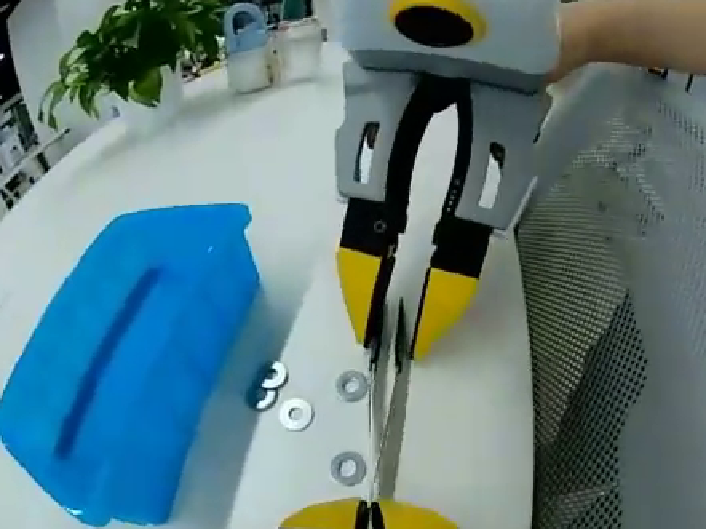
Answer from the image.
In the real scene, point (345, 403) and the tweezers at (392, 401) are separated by 2 centimeters, point to point.
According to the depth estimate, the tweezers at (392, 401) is 14 centimeters from the camera.
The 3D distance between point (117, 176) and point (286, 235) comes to 38 centimeters.
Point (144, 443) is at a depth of 10 centimeters.
